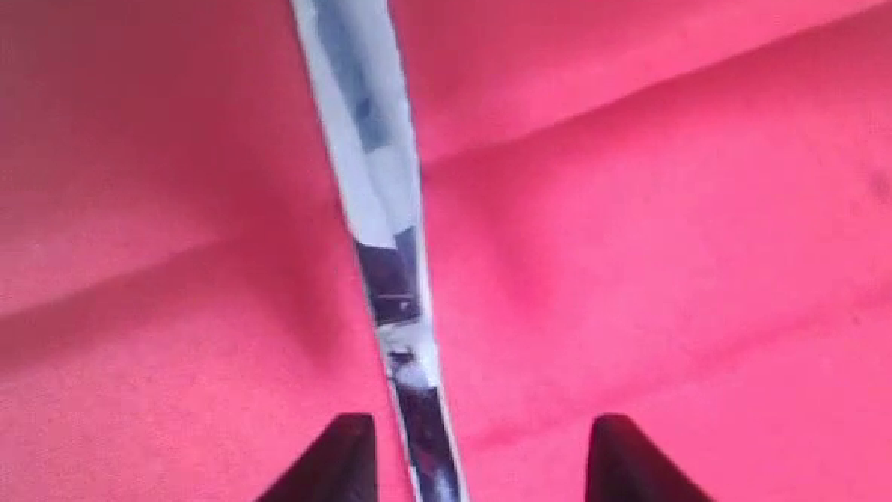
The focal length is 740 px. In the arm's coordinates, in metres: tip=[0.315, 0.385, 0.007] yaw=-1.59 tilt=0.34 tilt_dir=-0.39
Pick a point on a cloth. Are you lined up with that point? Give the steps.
Cloth: at (687, 131)
Where the gripper would land: (471, 433)
Error right in the image ≈ 0.043 m
Error up in the image ≈ 0.060 m
Image right, in the arm's axes = (cos(yaw), sin(yaw)) = (cos(-1.59), sin(-1.59)) = (-0.019, -1.000)
Image up, in the arm's axes = (-sin(yaw), cos(yaw)) = (1.000, -0.019)
Move = error right × image right + error up × image up = 0.043 × (-0.019, -1.000) + 0.060 × (1.000, -0.019) = (0.059, -0.044) m
Goal = tip + move = (0.315, 0.385) + (0.059, -0.044) = (0.374, 0.341) m
Length of the move = √(0.059² + (-0.044)²) = 0.074 m
Lined up (within 0.02 m)? 0.074 ≥ 0.02, so no
